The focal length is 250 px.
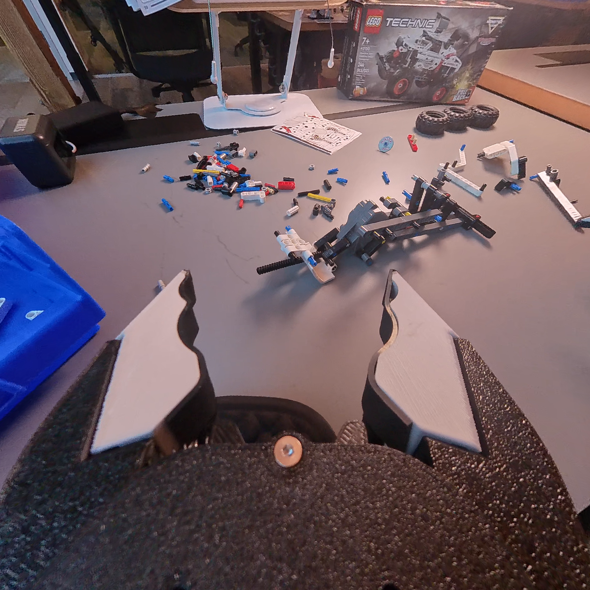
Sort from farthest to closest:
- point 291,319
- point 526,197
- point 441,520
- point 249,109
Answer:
point 249,109 → point 526,197 → point 291,319 → point 441,520

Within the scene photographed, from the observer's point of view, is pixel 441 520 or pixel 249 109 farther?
pixel 249 109

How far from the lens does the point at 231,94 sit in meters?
2.48

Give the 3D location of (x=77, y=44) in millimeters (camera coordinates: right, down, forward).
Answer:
(-2201, -2541, 2510)

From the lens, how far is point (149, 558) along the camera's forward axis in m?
0.04

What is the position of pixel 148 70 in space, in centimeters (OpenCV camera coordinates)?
(-86.7, -133.1, 146.9)

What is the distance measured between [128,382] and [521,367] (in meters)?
0.27

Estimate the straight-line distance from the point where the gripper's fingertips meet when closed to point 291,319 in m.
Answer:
0.08

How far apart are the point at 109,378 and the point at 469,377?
4.14 inches

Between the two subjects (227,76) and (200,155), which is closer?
(200,155)

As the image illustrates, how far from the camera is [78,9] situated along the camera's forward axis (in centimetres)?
249.4

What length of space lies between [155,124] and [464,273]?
558mm

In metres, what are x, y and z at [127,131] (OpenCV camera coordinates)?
(-0.292, -0.284, 0.431)

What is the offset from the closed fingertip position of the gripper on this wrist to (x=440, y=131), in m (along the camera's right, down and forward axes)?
(0.266, -0.283, 0.299)

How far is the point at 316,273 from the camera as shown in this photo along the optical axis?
22.9cm

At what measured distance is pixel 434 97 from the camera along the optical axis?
54.1cm

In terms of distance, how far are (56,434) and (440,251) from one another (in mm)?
324

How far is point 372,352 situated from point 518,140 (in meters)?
0.54

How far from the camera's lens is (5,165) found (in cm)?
35.7

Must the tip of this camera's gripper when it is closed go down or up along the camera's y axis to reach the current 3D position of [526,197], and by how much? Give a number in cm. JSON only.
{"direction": "up", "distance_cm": 12.3}

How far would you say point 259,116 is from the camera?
1.572ft

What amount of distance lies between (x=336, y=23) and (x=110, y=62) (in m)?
3.03

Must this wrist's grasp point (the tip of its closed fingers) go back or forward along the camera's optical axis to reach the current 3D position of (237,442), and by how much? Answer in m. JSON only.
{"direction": "back", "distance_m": 0.095}

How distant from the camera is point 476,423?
0.06 m

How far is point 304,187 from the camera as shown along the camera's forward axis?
34.8 cm

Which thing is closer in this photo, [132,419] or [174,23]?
[132,419]

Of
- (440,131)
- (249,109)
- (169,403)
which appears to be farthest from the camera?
(249,109)
